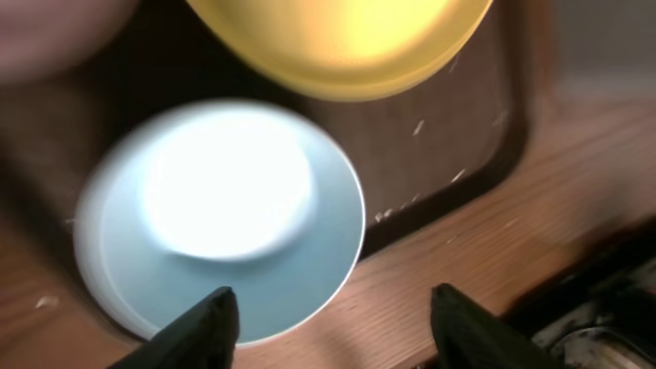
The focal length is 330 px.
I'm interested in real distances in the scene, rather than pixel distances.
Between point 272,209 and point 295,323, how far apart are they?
0.205 feet

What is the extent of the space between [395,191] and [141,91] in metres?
0.15

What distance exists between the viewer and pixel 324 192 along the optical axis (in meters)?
0.18

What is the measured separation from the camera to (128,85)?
15.6cm

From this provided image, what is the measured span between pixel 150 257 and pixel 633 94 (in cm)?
37.7

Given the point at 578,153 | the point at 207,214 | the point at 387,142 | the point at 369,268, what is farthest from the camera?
the point at 578,153

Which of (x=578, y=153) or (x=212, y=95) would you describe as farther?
(x=578, y=153)

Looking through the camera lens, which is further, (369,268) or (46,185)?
(369,268)

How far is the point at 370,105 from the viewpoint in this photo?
0.650 ft

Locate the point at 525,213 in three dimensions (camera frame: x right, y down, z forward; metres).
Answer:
(0.161, 0.024, 0.274)

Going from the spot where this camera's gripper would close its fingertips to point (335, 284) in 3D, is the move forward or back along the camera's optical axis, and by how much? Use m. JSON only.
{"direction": "forward", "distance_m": 0.079}

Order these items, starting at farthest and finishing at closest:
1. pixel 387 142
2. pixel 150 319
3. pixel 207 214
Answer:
1. pixel 387 142
2. pixel 207 214
3. pixel 150 319

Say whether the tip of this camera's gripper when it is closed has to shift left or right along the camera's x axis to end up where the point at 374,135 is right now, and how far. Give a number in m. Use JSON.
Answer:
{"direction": "right", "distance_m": 0.028}

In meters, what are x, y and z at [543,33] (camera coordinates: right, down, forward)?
(0.146, -0.104, 0.225)

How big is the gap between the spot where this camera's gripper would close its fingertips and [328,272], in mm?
85

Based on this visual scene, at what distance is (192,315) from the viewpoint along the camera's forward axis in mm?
76

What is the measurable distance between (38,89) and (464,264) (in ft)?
0.95

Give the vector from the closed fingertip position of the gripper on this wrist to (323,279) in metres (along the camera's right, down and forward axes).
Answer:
(-0.003, 0.017, 0.084)

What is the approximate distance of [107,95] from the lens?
0.15m

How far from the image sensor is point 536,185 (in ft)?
0.88

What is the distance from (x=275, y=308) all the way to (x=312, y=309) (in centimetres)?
2.0

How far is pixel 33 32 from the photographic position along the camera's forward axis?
0.14 m

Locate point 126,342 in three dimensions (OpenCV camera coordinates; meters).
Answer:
(-0.122, 0.094, 0.196)

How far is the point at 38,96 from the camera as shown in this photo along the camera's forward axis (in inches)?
5.76

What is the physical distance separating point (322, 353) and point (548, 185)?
22.6 cm

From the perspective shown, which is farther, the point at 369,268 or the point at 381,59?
the point at 369,268

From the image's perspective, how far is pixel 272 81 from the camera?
176mm
